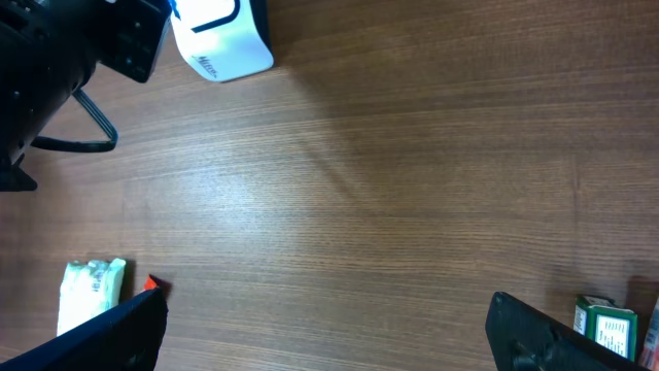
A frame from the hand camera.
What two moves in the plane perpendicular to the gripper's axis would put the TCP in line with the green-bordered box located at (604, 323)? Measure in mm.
It's 190 millimetres right and 109 millimetres down in the gripper's frame.
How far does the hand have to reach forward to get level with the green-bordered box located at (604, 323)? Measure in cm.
Approximately 9.6 centimetres.
